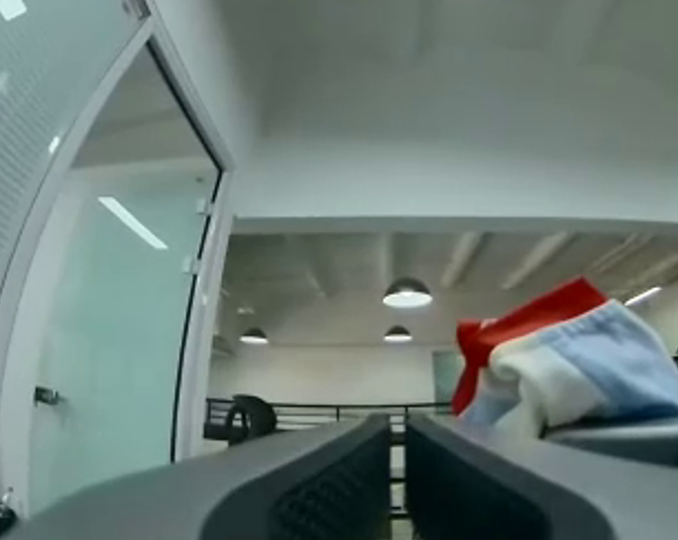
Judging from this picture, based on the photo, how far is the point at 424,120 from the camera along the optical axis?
2089mm

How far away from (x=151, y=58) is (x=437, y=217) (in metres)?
1.58

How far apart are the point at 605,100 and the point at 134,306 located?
3.41m

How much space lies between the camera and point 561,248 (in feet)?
16.38

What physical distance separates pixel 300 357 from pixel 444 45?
5.40 metres

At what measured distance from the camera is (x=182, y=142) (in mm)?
1481

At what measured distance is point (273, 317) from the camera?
6.51m

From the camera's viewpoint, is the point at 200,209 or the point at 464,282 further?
the point at 464,282

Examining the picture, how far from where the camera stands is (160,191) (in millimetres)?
1375

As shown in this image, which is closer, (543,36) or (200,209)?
(200,209)

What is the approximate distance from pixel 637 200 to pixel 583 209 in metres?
0.49

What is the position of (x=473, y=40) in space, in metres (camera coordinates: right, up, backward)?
(0.997, 1.826, -2.156)

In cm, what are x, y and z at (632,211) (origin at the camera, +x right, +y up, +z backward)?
(190.8, 37.8, -165.6)

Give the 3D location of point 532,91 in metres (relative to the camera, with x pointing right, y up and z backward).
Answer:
(1.448, 1.387, -2.083)

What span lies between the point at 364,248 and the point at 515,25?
3.87 metres

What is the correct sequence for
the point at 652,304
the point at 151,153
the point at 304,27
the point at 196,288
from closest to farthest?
1. the point at 151,153
2. the point at 196,288
3. the point at 304,27
4. the point at 652,304

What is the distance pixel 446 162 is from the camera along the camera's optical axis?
76.60 inches

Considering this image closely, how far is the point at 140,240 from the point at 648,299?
8.13 m

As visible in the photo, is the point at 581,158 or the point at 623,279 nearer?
the point at 581,158

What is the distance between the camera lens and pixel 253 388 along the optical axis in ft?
19.80

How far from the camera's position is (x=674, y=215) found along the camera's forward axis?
5.245 ft

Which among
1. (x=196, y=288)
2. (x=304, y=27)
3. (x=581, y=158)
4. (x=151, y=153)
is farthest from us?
(x=304, y=27)

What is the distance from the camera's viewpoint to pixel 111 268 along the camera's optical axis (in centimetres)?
113.5
